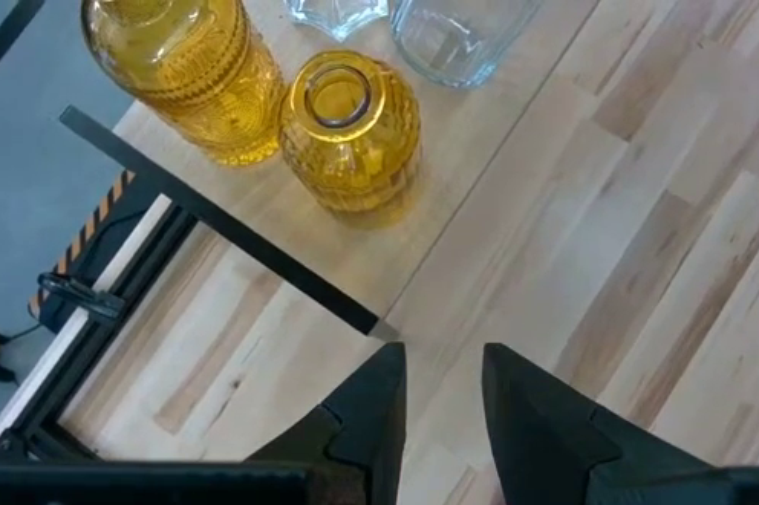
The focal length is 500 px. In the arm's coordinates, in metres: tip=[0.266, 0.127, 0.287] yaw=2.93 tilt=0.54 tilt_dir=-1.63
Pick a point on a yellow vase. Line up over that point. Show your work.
Yellow vase: at (349, 112)
Going straight down, the gripper lands at: (453, 371)
Gap right in the image ≈ -0.035 m
Gap up in the image ≈ 0.094 m
Image right, in the arm's axes = (cos(yaw), sin(yaw)) = (cos(2.93), sin(2.93)) = (-0.978, 0.210)
Image up, in the arm's axes = (-sin(yaw), cos(yaw)) = (-0.210, -0.978)
Move = gap right * image right + gap up * image up = -0.035 * (-0.978, 0.210) + 0.094 * (-0.210, -0.978) = (0.014, -0.099) m
New position = tip + move = (0.266, 0.127) + (0.014, -0.099) = (0.280, 0.028) m
Distance to move = sqrt(0.014^2 + (-0.099)^2) = 0.100 m
Lined up before moving (within 0.02 m)? 0.100 >= 0.02, so no
